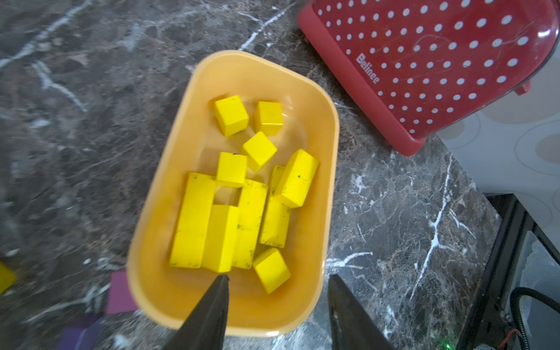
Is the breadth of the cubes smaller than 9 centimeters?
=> Yes
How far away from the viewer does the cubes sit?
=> By my estimate, the cubes are 22.8 centimeters from the camera.
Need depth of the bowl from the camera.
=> From the viewpoint of this photo, the bowl is 22.7 centimeters away.
